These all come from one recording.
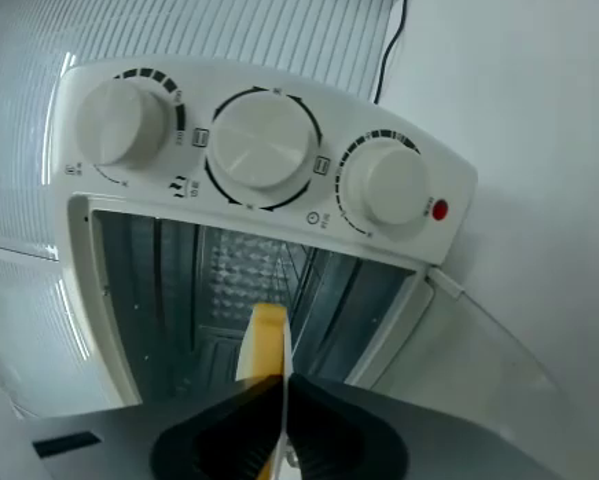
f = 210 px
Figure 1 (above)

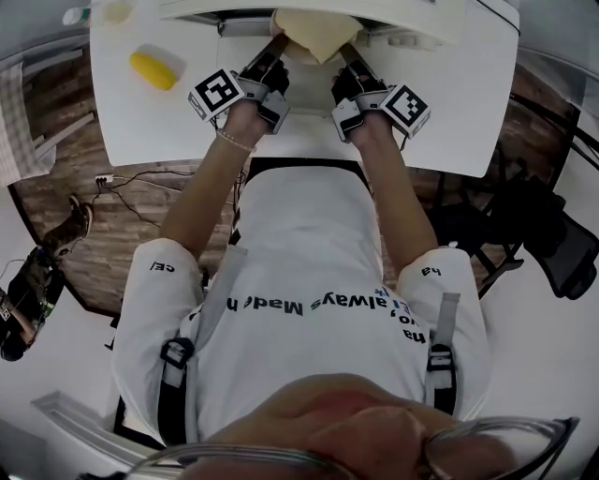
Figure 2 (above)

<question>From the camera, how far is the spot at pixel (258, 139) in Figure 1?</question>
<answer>0.079 m</answer>
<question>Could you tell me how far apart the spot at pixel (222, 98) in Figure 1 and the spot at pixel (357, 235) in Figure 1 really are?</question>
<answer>0.094 m</answer>
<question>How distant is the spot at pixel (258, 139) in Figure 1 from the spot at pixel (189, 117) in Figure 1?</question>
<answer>0.035 m</answer>
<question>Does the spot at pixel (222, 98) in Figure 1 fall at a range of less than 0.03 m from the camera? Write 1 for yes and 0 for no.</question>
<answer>0</answer>
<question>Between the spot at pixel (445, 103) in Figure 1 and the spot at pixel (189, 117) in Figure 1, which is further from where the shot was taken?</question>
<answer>The spot at pixel (445, 103) in Figure 1</answer>
